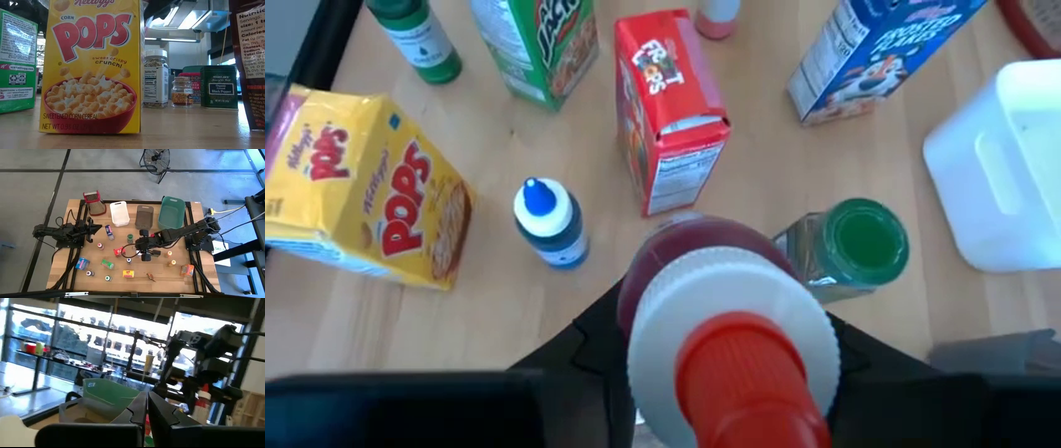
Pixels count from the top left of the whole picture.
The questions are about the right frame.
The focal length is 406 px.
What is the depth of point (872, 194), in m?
0.325
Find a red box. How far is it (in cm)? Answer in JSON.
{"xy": [665, 112], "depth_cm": 18.6}
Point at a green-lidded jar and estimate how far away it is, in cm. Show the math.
Pixel: (859, 246)
Edge pixels: (824, 213), (876, 289)
Apparent span = sqrt((876 - 824)^2 + (289 - 213)^2) = 92 px
Actual span ≈ 4.4 cm
Distance = focal length * actual span / apparent span = 406 * 4.4 / 92 = 19.4 cm
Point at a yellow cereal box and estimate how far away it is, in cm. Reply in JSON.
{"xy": [366, 186], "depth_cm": 18.1}
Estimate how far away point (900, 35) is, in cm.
25.1
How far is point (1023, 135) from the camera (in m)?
0.351
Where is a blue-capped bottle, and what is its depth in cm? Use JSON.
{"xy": [551, 223], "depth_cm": 20.2}
